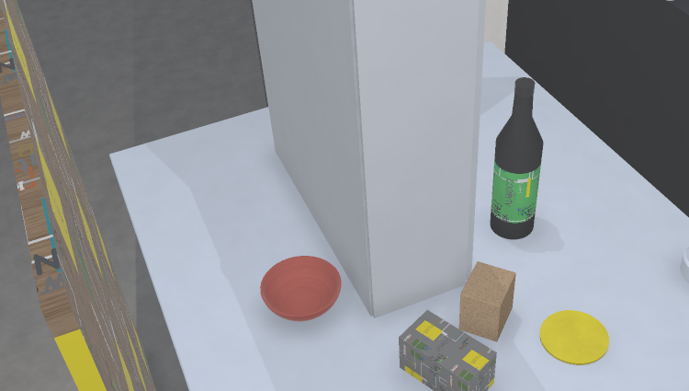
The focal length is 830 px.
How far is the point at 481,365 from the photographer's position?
1.160 meters

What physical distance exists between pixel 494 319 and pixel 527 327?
0.266ft

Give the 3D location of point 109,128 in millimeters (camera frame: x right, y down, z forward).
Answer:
(-814, -233, 2858)

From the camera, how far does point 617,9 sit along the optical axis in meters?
1.540

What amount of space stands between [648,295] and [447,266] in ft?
1.068

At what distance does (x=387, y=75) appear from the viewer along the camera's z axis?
1043 millimetres

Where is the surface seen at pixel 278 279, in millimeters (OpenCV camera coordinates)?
(-110, 140, 1381)

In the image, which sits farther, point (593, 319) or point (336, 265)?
point (336, 265)

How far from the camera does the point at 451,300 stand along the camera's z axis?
4.429 feet

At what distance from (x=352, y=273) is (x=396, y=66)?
1.444 feet

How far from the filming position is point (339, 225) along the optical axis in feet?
4.423

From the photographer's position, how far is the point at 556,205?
1.501 m

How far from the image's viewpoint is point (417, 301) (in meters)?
1.349

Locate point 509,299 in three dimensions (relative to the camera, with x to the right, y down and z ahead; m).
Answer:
(0.255, 0.161, 1.282)

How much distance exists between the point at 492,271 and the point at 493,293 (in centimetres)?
4.3

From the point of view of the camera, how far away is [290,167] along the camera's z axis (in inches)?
62.12

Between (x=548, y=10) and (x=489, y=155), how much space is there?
1.219 ft

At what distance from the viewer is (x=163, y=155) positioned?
66.54 inches

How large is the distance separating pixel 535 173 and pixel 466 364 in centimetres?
36.3
